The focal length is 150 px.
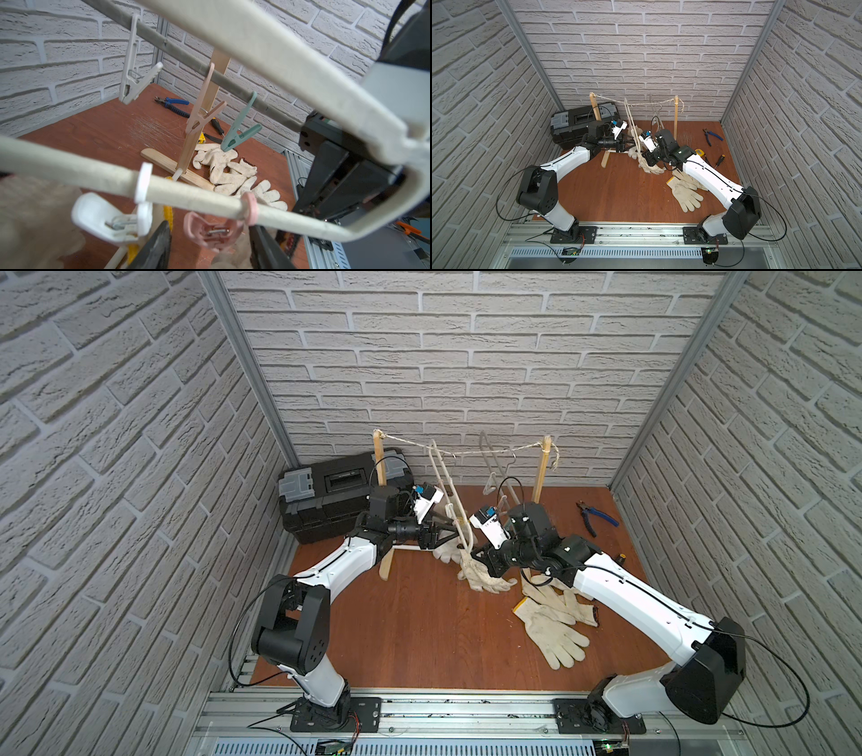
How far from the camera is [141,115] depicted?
0.506 m

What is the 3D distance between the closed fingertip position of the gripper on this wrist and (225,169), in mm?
392

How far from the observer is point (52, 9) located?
0.308 meters

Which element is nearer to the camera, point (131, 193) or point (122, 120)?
point (131, 193)

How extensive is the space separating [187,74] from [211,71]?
60.5cm

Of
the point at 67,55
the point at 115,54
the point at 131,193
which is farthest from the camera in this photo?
the point at 115,54

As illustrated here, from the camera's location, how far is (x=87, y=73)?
43.1 centimetres

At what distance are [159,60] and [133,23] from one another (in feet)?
2.154

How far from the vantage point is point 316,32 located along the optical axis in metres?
0.503

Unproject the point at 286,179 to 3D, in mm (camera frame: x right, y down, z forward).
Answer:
(282, 143, 568)

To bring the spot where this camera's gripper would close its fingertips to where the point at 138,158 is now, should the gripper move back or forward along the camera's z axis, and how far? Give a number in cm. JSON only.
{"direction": "forward", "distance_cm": 29.0}

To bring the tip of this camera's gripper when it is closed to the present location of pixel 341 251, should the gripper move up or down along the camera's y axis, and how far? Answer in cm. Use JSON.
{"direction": "down", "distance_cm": 25.1}

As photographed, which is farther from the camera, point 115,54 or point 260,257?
point 115,54

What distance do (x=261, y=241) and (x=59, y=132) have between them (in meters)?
0.478

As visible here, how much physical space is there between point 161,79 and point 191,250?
0.702 meters

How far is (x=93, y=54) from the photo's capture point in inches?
16.72

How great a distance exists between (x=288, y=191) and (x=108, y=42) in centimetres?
72.8

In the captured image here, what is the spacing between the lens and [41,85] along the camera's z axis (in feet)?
1.119

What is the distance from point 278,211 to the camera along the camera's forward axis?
0.087 meters

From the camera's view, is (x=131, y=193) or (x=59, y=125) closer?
(x=131, y=193)

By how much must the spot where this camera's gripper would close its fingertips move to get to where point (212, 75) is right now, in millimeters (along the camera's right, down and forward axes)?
(1, -114, 67)

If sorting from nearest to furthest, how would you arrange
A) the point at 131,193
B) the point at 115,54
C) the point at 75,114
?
1. the point at 131,193
2. the point at 75,114
3. the point at 115,54

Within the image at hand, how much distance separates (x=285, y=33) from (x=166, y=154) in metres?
0.415

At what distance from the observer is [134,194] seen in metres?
0.067

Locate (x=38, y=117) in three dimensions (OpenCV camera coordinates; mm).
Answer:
(-410, -48, 356)

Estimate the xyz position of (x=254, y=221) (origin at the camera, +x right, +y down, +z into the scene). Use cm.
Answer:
(2.2, 4.0, 7.9)

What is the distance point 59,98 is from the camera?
1.260 ft
